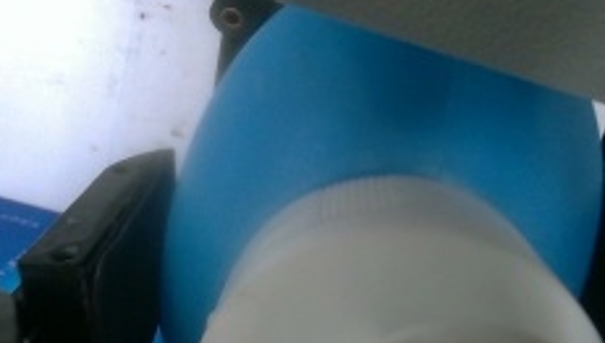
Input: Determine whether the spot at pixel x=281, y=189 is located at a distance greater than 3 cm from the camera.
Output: yes
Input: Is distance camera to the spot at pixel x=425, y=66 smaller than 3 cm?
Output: no
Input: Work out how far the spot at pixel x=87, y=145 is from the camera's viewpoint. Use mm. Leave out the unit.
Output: 378
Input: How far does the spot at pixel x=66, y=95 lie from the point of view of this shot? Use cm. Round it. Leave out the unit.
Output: 37
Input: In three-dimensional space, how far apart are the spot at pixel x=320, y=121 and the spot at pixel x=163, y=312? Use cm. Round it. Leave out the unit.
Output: 4
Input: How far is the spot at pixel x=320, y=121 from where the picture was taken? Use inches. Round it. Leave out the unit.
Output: 3
